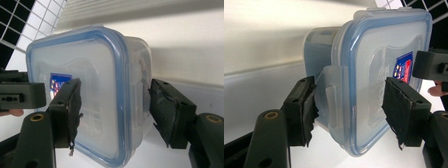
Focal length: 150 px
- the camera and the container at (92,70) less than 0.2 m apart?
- yes
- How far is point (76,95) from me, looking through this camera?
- 0.089 m
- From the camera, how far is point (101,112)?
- 0.097 m
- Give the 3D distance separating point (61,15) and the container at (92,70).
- 0.294 m
